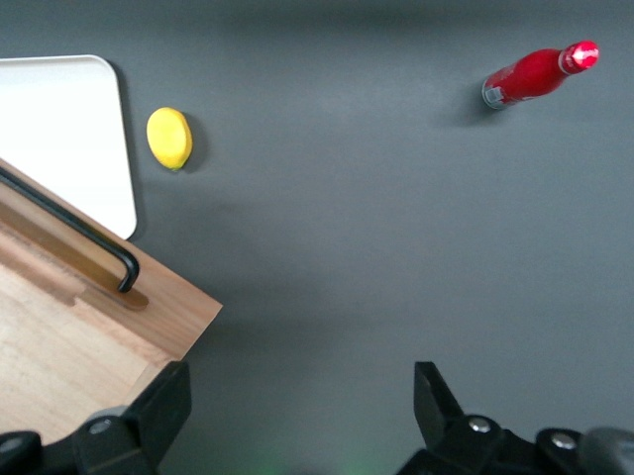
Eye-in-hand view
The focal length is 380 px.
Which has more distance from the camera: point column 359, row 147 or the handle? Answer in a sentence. Comparing how far the handle and point column 359, row 147 are from the camera, the farther is point column 359, row 147.
